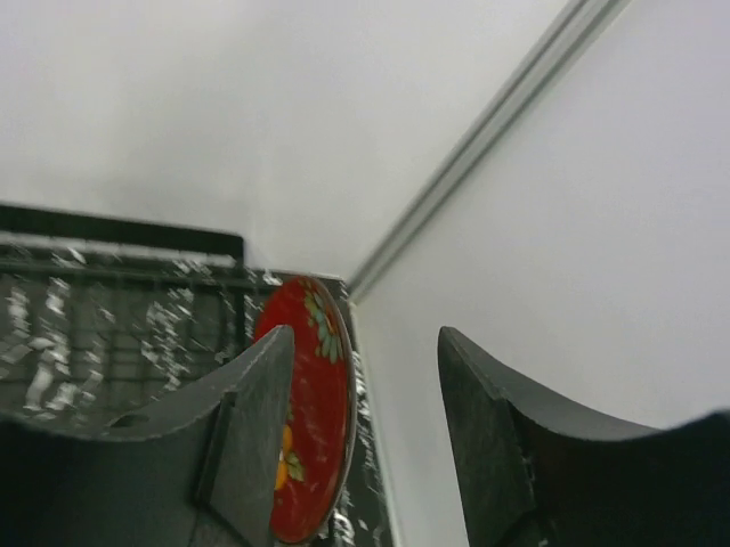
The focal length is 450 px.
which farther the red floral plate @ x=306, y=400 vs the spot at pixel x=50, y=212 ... spot at pixel x=50, y=212
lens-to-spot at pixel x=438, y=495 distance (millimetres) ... 523
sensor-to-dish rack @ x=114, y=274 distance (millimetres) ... 551
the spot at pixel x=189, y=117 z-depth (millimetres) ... 427
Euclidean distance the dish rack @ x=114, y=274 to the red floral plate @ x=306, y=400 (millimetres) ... 402
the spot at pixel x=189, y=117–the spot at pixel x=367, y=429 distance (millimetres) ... 432
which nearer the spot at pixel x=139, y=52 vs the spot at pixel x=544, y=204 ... spot at pixel x=139, y=52
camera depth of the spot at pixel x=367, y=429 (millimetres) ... 599
